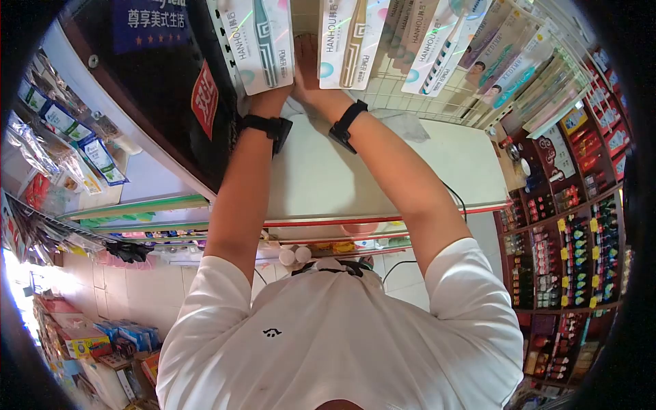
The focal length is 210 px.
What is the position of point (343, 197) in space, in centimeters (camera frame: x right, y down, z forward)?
(4.7, -0.2, 44.7)

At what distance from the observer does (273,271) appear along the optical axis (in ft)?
4.788

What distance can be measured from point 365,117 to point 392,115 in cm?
27.7

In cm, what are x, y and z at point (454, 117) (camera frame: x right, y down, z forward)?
(49.2, -30.1, 61.9)

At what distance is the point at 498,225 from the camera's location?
158.8cm

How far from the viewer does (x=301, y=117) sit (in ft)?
1.686

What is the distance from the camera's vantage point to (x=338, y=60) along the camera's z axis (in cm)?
22.6

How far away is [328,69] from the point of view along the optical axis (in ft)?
0.787

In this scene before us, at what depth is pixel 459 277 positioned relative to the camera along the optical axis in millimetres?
199

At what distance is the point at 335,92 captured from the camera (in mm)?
319

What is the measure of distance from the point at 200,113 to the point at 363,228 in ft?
1.869

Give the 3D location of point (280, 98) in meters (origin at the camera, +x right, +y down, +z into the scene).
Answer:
(-0.067, -0.165, 0.314)

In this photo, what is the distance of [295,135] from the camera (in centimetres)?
49.7

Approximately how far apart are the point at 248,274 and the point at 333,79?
0.300 metres

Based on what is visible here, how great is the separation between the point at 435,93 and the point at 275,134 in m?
0.277

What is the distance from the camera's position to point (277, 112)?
323 millimetres
